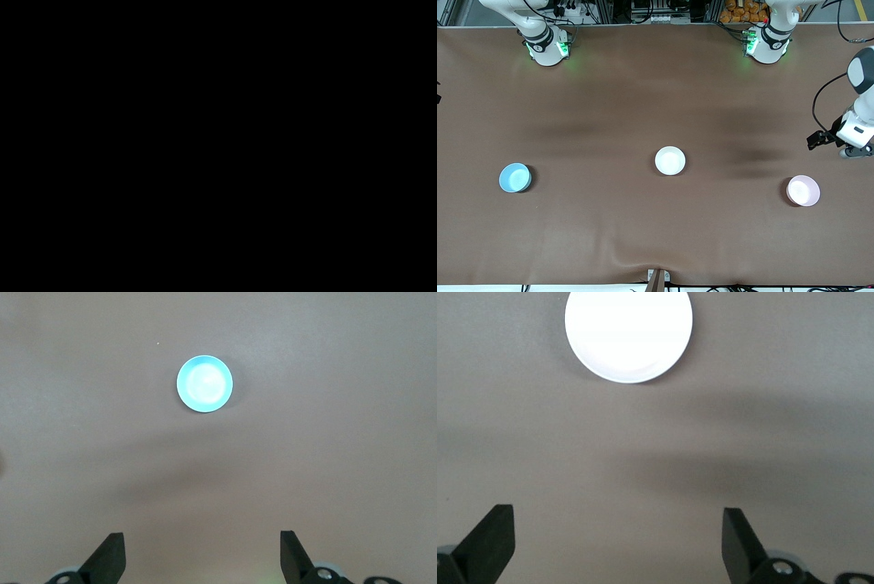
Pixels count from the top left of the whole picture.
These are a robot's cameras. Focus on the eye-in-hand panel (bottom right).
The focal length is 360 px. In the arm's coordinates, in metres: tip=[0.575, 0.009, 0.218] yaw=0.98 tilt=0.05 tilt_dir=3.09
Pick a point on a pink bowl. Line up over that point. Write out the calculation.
Pink bowl: pixel (629, 319)
Going straight down, the gripper lands at: (636, 441)
Offset right in the picture ~ -0.005 m
Offset up in the picture ~ 0.130 m
Picture right, in the arm's axes = (cos(yaw), sin(yaw)) = (cos(0.98), sin(0.98)) = (0.557, 0.830)
Picture up, in the arm's axes = (-sin(yaw), cos(yaw)) = (-0.830, 0.557)
Move = offset right * picture right + offset up * picture up = -0.005 * (0.557, 0.830) + 0.130 * (-0.830, 0.557) = (-0.111, 0.068) m
New position = tip + move = (0.575, 0.009) + (-0.111, 0.068) = (0.464, 0.077) m
Distance to move = sqrt((-0.111)**2 + 0.068**2) = 0.130 m
Lined up before the move (within 0.02 m)? 0.130 >= 0.02, so no
